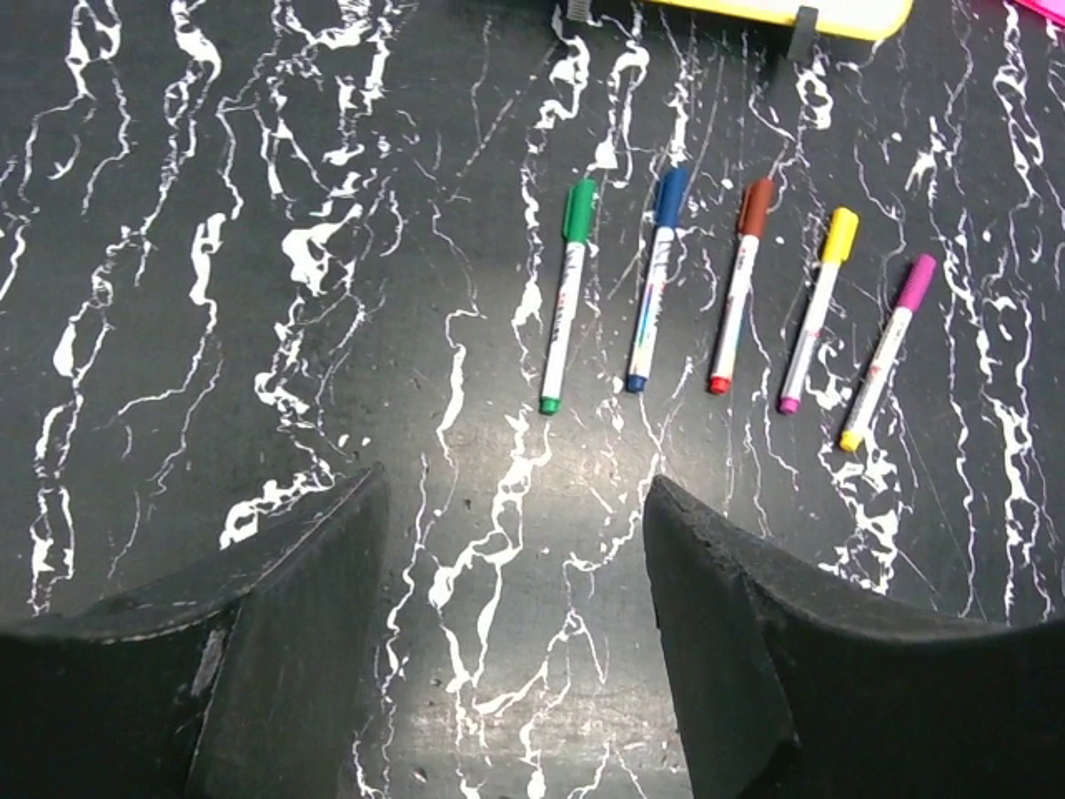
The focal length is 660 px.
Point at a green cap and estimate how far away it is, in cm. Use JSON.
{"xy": [583, 195], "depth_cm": 38.1}
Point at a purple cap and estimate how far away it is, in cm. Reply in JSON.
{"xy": [926, 265], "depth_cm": 41.1}
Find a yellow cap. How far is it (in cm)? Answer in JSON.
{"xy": [844, 220], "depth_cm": 40.7}
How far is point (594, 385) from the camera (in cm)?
37.1
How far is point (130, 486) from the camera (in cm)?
32.2
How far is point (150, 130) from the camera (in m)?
0.357
